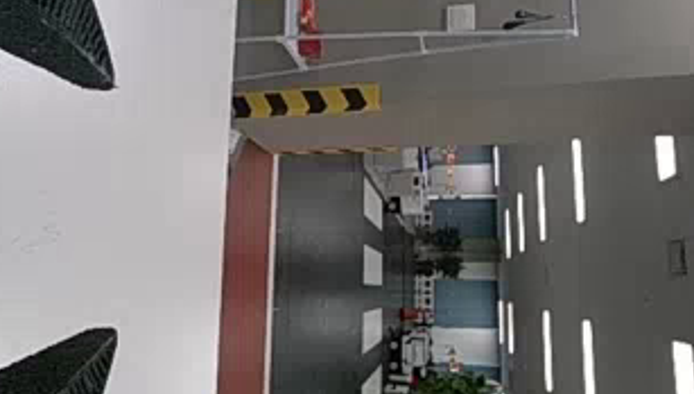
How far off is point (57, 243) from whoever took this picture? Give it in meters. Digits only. 0.348
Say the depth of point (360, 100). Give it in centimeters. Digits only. 229.3
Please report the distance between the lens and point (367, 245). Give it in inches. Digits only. 277.2
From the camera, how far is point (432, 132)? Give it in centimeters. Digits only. 269.2
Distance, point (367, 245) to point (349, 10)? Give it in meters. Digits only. 4.919
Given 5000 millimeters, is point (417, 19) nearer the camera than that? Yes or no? Yes
